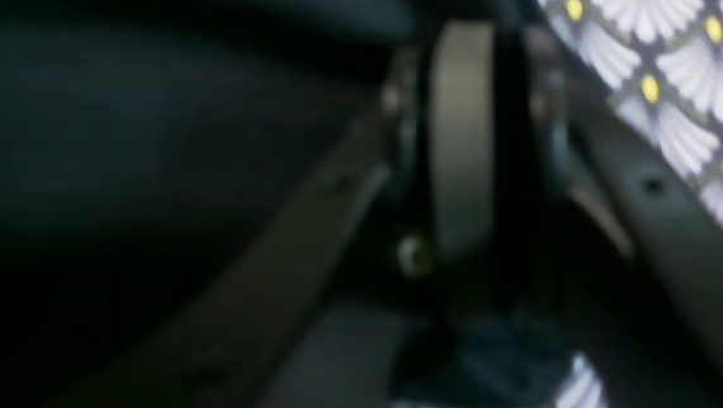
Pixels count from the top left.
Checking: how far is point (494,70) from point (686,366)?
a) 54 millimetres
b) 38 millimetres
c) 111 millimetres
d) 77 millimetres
a) 54 millimetres
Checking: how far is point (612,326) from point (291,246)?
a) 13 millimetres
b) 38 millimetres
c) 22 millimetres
b) 38 millimetres
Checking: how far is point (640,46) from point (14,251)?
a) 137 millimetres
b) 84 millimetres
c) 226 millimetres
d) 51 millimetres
a) 137 millimetres
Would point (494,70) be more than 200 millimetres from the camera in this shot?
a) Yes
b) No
b) No
